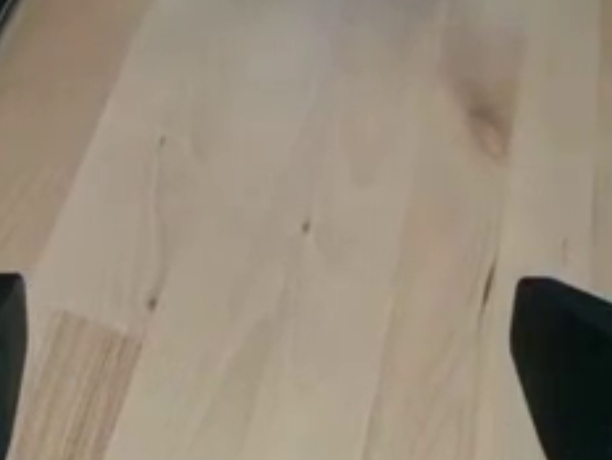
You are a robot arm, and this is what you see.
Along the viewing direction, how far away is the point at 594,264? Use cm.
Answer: about 42.1 cm
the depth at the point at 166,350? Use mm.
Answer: about 317 mm
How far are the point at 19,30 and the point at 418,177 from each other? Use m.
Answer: about 0.189 m
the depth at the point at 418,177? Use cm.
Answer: about 39.8 cm
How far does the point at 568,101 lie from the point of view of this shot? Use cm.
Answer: about 45.9 cm
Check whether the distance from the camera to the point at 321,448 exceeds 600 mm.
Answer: no
